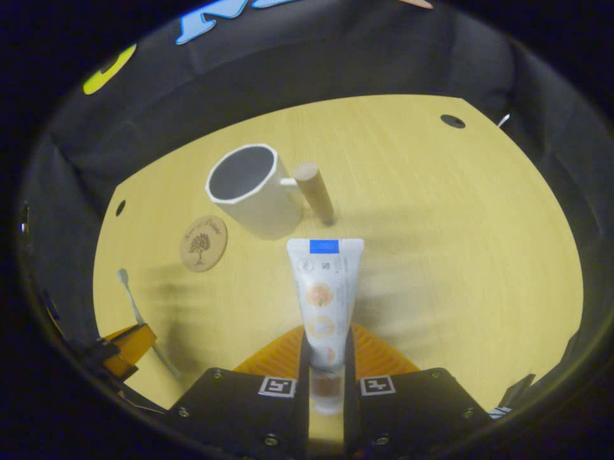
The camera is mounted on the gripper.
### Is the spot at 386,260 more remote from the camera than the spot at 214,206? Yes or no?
No.

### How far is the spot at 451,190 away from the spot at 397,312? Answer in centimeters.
19.4 cm.

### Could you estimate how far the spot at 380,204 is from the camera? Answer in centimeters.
23.3 cm.

